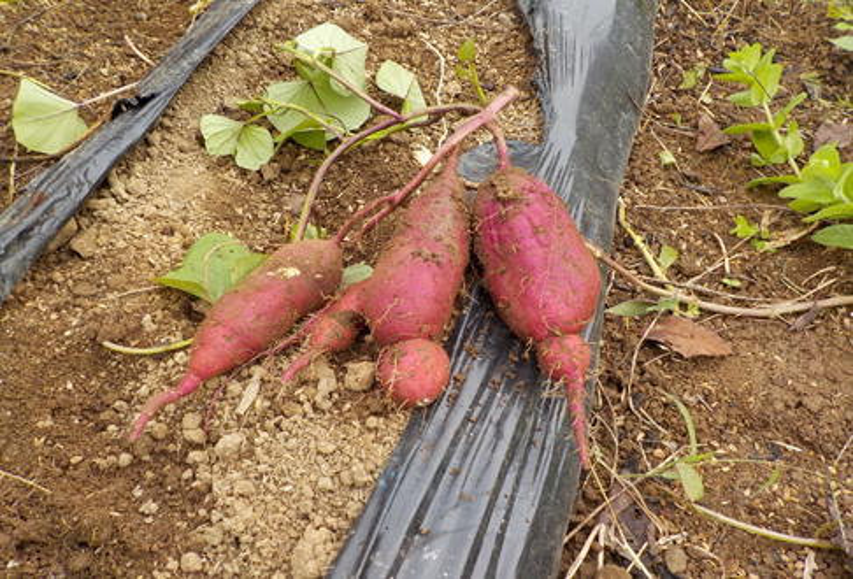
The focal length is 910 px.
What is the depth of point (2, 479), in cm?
53.8
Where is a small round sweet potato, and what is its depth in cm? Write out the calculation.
Pixel: (413, 372)
Edges: (378, 372), (448, 371)
Size in pixels = √((448 - 378)² + (372 - 371)²) = 70 px
Actual size ≈ 4.3 cm
Distance from the camera = focal length · actual size / size in pixels = 910 · 4.3 / 70 = 55.9 cm
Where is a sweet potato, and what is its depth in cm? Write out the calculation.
Pixel: (539, 276)
Edges: (501, 171), (585, 465)
Size in pixels = √((585 - 501)² + (465 - 171)²) = 306 px
Actual size ≈ 20.0 cm
Distance from the camera = focal length · actual size / size in pixels = 910 · 20.0 / 306 = 59.5 cm
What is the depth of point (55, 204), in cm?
62.8
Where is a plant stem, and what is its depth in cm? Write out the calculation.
Pixel: (362, 137)
Edges: (299, 216), (513, 90)
Size in pixels = √((513 - 299)² + (216 - 90)²) = 248 px
Actual size ≈ 18.7 cm
Distance from the camera = focal length · actual size / size in pixels = 910 · 18.7 / 248 = 68.6 cm
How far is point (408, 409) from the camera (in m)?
0.571
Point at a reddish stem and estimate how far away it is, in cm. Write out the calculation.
Pixel: (429, 165)
Edges: (336, 243), (516, 92)
Size in pixels = √((516 - 336)² + (243 - 92)²) = 235 px
Actual size ≈ 17.2 cm
Distance from the camera = focal length · actual size / size in pixels = 910 · 17.2 / 235 = 66.6 cm
